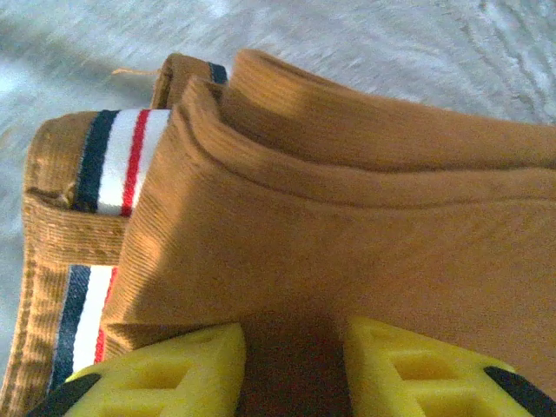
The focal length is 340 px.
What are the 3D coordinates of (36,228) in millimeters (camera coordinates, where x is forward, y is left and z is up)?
(77, 56, -5)

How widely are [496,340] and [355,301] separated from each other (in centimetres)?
6.1

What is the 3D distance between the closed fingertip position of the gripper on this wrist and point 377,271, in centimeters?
3.2

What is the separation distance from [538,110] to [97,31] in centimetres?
19.1

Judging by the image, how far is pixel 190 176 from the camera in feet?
0.249

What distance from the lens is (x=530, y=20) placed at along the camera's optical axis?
171 millimetres

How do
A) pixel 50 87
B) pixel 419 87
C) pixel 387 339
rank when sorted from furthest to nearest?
pixel 419 87, pixel 50 87, pixel 387 339

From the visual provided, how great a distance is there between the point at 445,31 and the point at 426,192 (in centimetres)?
9.4

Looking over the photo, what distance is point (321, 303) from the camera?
9.3cm

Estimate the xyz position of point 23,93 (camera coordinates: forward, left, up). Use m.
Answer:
(0.095, 0.073, 0.033)

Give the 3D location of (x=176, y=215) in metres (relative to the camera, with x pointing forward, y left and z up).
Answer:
(0.076, 0.024, -0.001)

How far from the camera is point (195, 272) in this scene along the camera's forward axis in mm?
79

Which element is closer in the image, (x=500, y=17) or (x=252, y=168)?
(x=252, y=168)

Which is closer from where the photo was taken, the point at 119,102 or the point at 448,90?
the point at 119,102

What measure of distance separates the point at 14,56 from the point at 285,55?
0.272 feet

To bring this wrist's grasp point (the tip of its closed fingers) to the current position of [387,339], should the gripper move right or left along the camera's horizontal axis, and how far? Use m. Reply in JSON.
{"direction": "right", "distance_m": 0.022}

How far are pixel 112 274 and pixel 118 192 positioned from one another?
0.019m

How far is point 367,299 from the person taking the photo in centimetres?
9.9

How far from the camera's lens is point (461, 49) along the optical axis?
152 mm

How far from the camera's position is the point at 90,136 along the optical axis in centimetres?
7.8

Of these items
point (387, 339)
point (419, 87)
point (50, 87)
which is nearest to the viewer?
point (387, 339)

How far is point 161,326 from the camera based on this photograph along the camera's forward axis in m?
0.078

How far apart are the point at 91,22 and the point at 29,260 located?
0.073 m

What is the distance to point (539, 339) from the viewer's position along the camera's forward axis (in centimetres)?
12.3

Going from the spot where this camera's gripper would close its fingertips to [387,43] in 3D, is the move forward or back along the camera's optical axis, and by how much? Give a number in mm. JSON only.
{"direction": "forward", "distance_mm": 46}

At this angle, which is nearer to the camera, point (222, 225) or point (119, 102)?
point (222, 225)

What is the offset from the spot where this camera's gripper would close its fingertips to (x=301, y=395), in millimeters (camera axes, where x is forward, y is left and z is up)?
(0, -4, -16)
